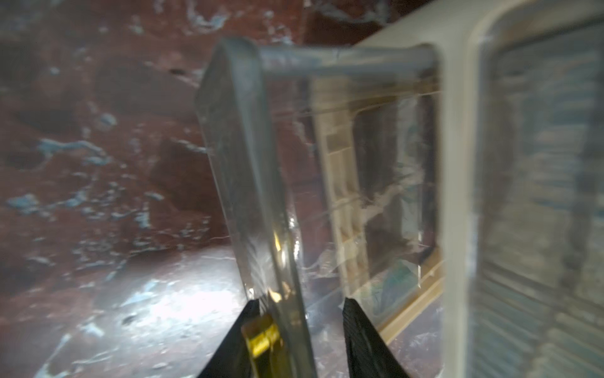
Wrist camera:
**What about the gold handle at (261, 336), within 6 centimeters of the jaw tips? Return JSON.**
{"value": true}

